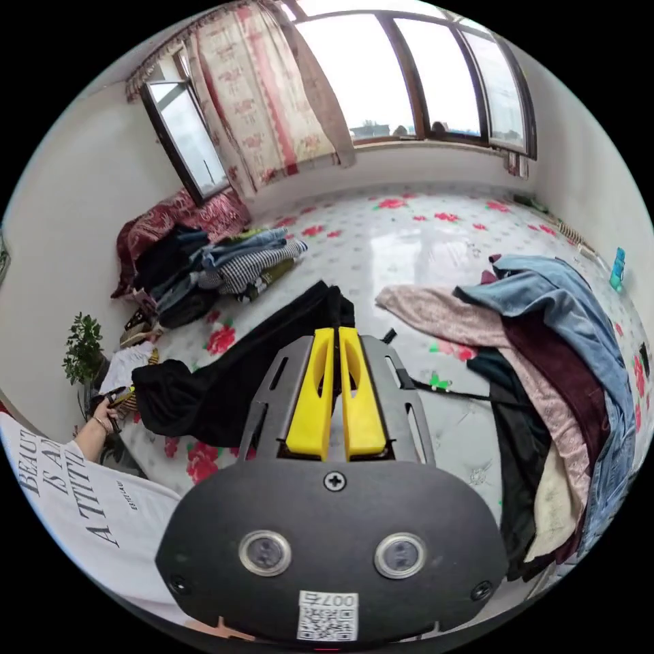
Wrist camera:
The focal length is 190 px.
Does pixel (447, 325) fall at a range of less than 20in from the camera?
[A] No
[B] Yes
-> B
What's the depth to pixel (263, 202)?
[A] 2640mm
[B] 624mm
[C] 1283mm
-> C
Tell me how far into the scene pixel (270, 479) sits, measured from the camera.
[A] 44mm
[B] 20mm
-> A
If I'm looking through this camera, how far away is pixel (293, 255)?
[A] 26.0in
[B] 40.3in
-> A
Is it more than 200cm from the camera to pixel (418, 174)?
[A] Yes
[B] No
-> B
